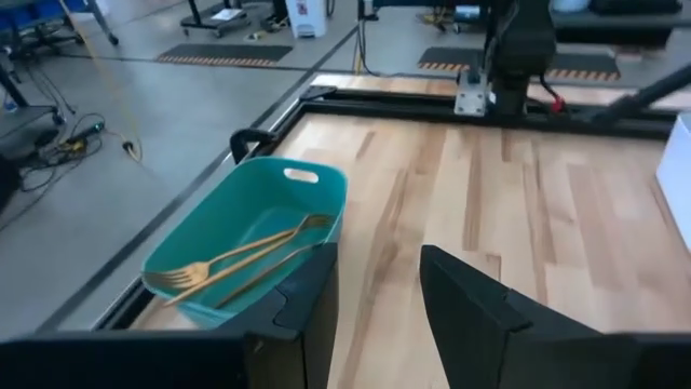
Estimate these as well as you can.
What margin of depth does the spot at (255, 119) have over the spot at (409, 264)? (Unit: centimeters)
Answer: 234 cm.
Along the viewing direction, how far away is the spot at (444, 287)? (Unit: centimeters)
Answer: 8 cm.
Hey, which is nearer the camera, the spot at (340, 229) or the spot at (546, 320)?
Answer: The spot at (546, 320).
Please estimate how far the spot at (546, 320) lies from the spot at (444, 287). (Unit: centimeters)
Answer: 3 cm.
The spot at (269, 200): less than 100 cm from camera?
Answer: Yes.
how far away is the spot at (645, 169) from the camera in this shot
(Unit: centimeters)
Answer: 48 cm.
